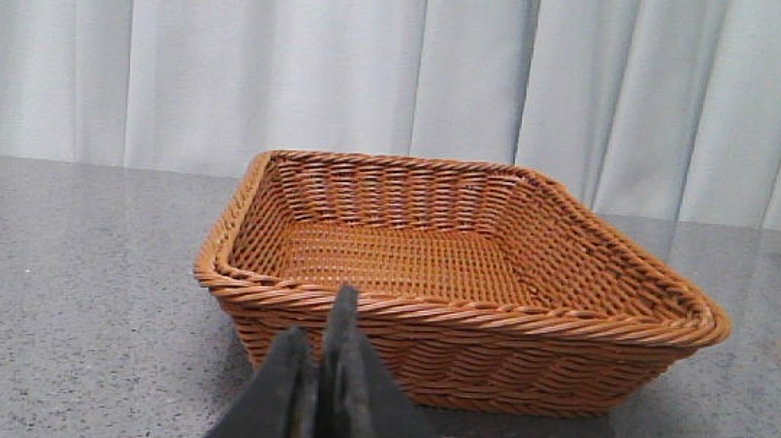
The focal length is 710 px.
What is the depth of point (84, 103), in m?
0.783
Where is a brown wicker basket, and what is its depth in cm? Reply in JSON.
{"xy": [566, 294], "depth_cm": 44.1}
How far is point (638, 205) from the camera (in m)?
0.800
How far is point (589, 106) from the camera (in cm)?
76.0
